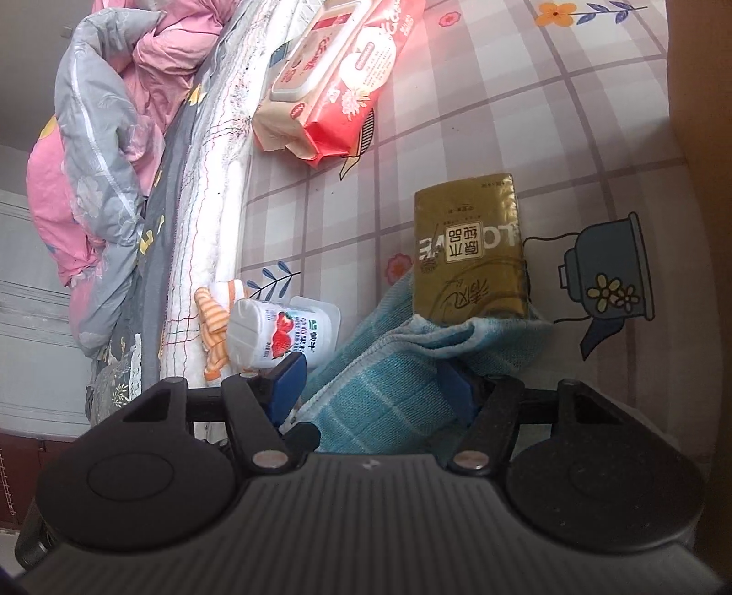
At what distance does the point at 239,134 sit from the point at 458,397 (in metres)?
0.391

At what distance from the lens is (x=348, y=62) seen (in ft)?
0.740

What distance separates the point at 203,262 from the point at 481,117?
28.7 centimetres

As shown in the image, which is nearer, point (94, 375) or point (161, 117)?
point (161, 117)

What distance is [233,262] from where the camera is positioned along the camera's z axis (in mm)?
347

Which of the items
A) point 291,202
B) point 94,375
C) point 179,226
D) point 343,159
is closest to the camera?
point 343,159

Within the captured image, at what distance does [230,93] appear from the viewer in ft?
1.260

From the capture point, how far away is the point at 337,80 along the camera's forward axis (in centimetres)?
22.8

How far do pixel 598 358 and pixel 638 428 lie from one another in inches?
3.57

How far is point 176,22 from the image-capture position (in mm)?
579

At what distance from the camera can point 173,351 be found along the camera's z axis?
0.296 m

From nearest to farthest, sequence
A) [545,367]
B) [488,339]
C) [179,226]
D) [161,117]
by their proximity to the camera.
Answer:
[488,339] < [545,367] < [179,226] < [161,117]

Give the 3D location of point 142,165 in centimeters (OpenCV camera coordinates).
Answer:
(-58.6, -29.4, 70.2)

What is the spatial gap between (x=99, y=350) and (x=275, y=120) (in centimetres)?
111.2

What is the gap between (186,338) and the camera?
0.299m

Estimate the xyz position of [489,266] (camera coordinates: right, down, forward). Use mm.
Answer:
(52, -6, 144)

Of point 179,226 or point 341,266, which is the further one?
point 179,226

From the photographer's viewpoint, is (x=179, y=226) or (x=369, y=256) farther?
(x=179, y=226)

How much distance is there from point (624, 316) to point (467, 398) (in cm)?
9.7

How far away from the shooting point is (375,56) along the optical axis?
23.3cm

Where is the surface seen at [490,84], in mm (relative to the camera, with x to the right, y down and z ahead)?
(81, -132, 195)

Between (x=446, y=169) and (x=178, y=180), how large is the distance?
0.462 metres

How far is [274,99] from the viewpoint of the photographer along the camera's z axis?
0.891ft
